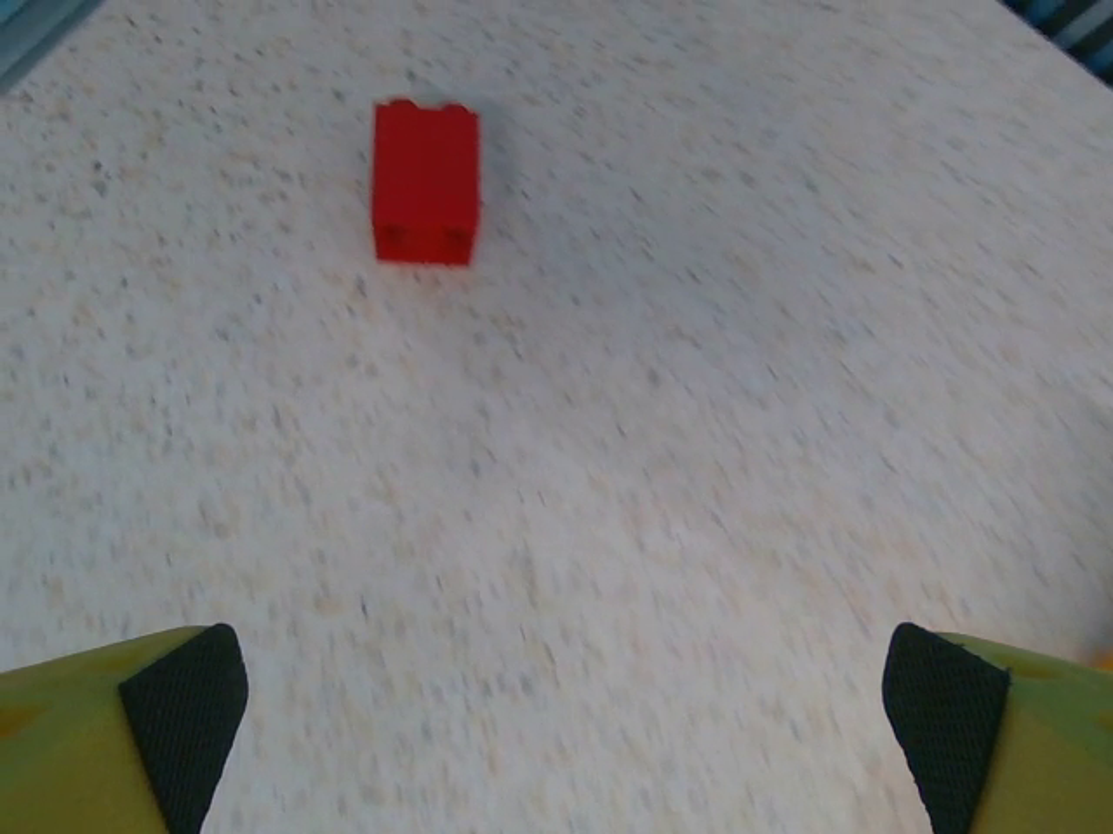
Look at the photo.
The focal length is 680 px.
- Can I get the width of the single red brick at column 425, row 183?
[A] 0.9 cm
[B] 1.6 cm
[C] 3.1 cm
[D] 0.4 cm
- C
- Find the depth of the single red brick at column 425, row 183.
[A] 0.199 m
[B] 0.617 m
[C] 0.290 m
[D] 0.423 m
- A
